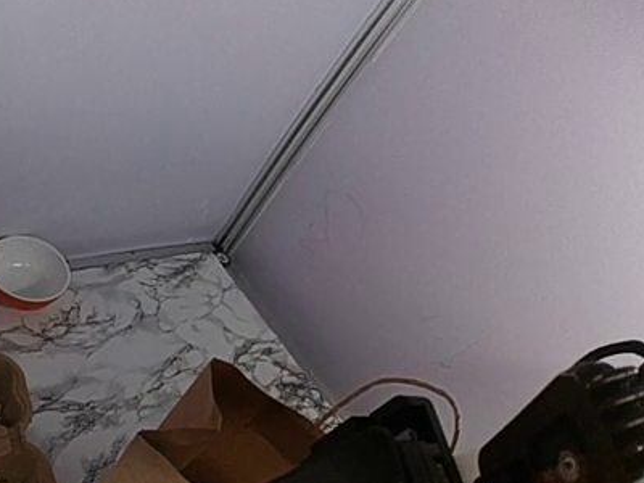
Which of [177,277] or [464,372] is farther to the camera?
[177,277]

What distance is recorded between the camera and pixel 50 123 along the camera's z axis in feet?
1.918

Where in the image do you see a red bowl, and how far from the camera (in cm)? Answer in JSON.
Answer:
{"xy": [28, 272], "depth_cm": 66.5}

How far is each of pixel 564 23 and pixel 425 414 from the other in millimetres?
698

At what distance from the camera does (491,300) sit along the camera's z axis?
0.780 meters

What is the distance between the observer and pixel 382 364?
2.936 ft

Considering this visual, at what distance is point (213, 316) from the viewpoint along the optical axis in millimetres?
868

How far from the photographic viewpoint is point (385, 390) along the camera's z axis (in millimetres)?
888

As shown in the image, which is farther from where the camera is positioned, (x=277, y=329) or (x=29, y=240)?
(x=277, y=329)

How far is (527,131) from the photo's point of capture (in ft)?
2.402

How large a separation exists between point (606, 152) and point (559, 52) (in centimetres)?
15.5

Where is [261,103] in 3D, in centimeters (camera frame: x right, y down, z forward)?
(-9.3, -21.6, 83.1)

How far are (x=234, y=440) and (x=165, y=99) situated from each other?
474mm

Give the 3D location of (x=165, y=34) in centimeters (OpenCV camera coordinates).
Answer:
(-18.5, -25.1, 60.6)

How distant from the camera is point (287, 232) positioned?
3.245 ft

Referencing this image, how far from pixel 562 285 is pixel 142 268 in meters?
0.647

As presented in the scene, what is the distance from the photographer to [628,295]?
2.180ft

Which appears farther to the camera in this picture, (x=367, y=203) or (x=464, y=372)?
(x=367, y=203)
